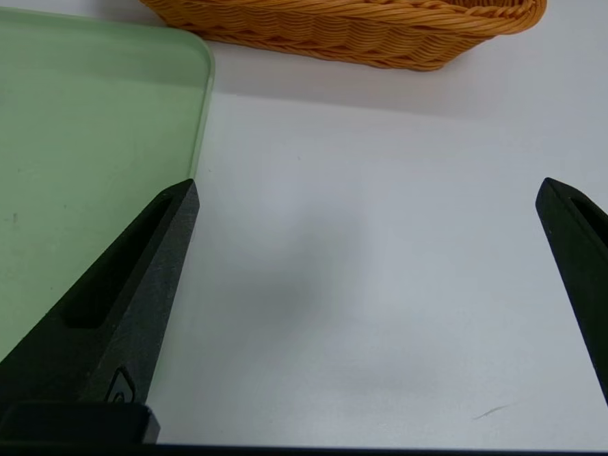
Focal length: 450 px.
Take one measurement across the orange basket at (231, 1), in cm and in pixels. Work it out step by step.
Physical span ~ 26.1 cm
Edges: (160, 16), (541, 16)
Span in the image = 541 - 160 = 381 px
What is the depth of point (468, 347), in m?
0.281
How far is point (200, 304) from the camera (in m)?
0.274
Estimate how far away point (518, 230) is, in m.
0.314
